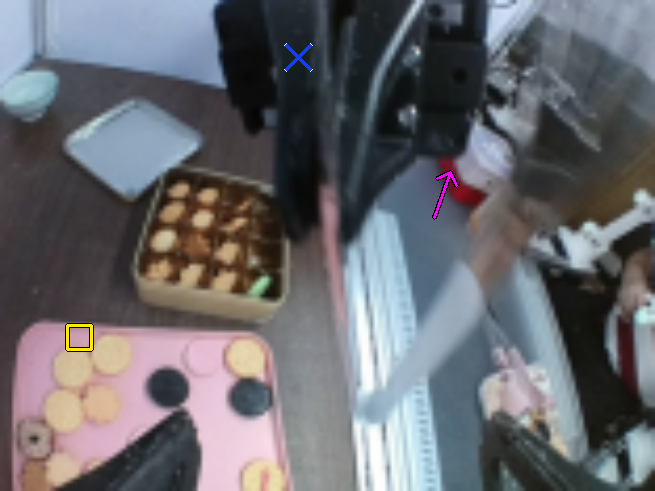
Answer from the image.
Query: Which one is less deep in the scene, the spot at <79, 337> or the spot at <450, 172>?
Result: spot at <79, 337>
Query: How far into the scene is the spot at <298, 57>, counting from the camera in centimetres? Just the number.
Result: 7.4
